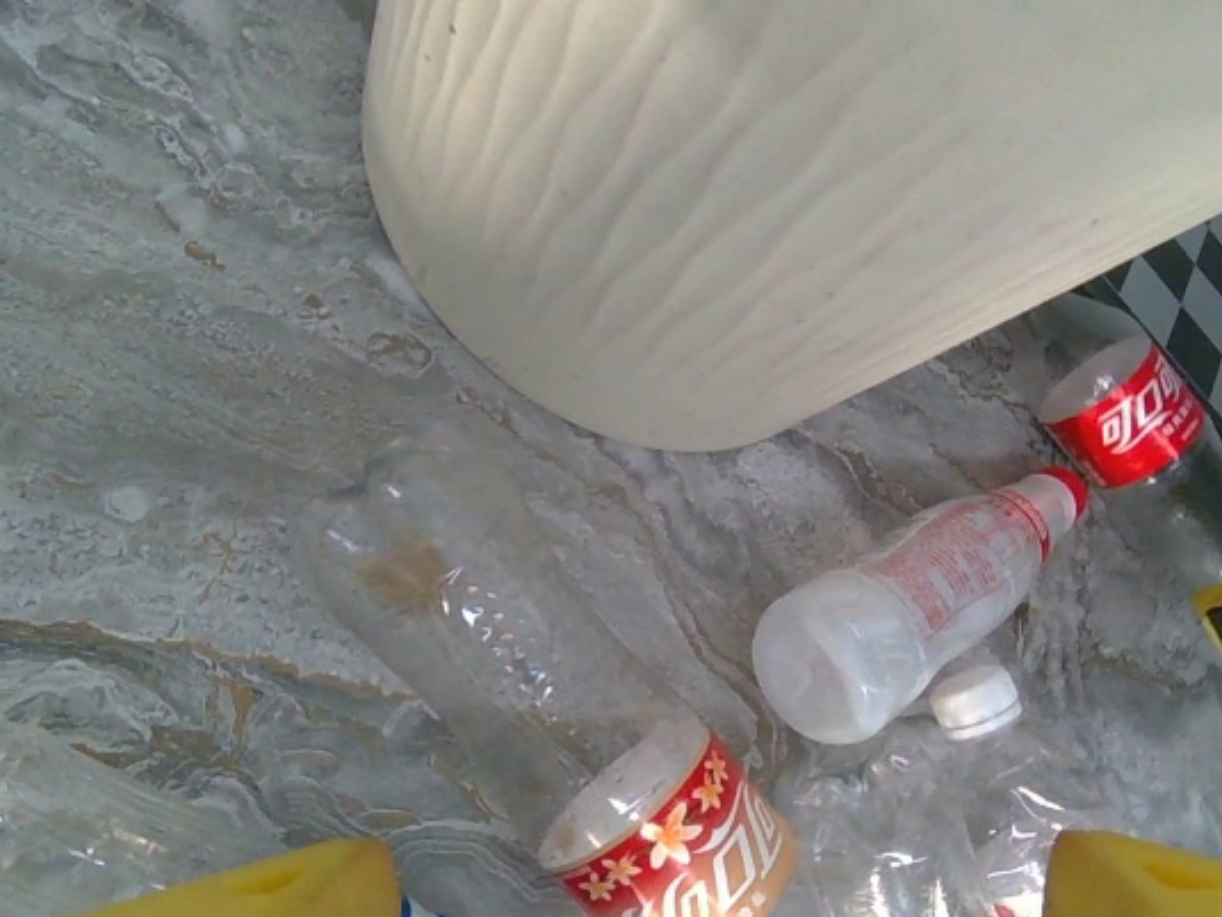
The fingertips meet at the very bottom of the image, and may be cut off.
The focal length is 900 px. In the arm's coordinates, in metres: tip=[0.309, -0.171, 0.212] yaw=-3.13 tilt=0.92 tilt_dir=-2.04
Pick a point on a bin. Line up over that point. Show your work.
Bin: at (878, 208)
Spot straight below the gripper: (359, 870)
Offset right in the image ≈ 0.055 m
Offset up in the image ≈ 0.129 m
Image right, in the arm's axes = (cos(yaw), sin(yaw)) = (cos(-3.13), sin(-3.13)) = (-1.000, -0.012)
Image up, in the arm's axes = (-sin(yaw), cos(yaw)) = (0.012, -1.000)
Move = offset right × image right + offset up × image up = 0.055 × (-1.000, -0.012) + 0.129 × (0.012, -1.000) = (-0.053, -0.130) m
New position = tip + move = (0.309, -0.171) + (-0.053, -0.130) = (0.256, -0.301) m
Distance to move = √((-0.053)² + (-0.130)²) = 0.140 m
Lined up before the move (within 0.02 m)? 0.140 ≥ 0.02, so no
